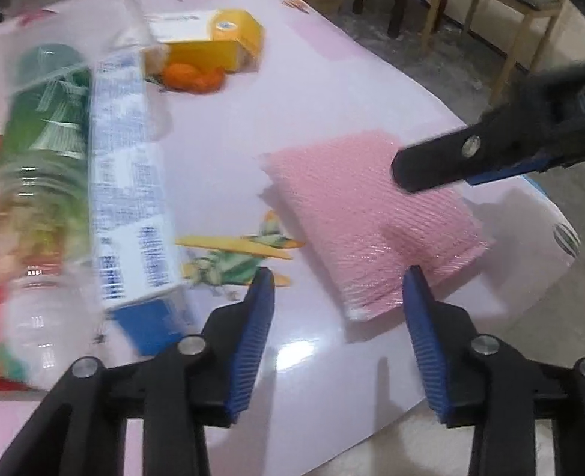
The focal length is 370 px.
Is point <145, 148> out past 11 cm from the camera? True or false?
true

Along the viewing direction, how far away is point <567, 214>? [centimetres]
83.6 cm

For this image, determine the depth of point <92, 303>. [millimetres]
136 mm

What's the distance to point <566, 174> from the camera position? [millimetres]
925 mm

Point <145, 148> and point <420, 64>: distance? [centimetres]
132.2 cm

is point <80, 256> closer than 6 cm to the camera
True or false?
false

